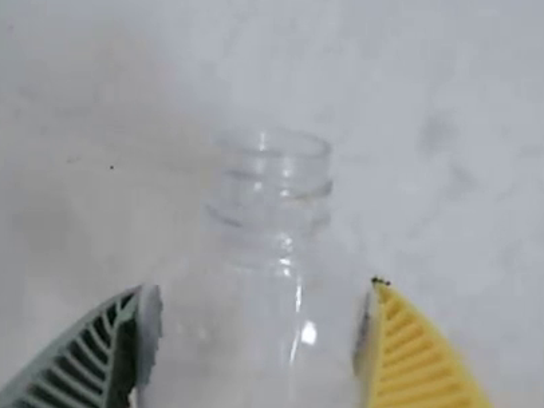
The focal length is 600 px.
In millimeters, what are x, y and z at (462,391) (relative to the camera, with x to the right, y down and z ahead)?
(30, 30, 98)

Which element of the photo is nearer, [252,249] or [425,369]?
[425,369]

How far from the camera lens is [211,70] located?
17.1 cm

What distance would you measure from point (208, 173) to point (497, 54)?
8.7cm

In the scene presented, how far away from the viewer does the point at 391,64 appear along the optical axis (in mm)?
174

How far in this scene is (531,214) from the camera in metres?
0.17

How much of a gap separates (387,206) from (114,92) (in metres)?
0.08

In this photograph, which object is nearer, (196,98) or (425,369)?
(425,369)

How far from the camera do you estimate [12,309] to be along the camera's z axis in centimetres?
16.5

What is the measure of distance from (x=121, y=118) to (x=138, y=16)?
30 millimetres

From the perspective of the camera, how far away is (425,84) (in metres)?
0.17

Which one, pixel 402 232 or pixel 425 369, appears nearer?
pixel 425 369

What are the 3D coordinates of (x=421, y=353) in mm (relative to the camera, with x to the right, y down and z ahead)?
(26, 26, 108)

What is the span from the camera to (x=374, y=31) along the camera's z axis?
174 mm

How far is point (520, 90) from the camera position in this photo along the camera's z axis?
0.575 ft

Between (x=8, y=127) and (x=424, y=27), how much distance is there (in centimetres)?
12.1

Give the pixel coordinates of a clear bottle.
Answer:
(264, 244)

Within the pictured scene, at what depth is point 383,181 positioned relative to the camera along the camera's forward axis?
6.77 inches
